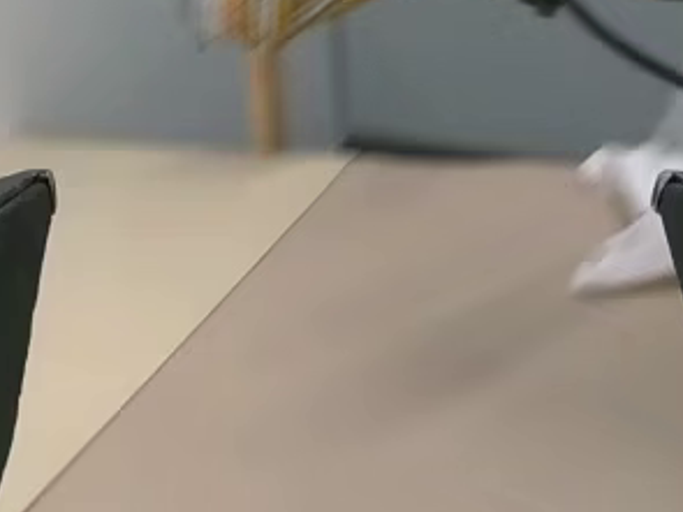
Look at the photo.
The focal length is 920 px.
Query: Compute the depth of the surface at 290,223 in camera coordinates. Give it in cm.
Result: 71.0 cm
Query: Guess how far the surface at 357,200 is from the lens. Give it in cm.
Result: 74.8 cm
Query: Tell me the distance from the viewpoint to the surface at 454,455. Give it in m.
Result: 0.434 m
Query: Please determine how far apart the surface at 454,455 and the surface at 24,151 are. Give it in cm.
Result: 64.8 cm
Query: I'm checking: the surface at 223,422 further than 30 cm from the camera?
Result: Yes
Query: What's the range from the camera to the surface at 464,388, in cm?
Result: 48.8 cm
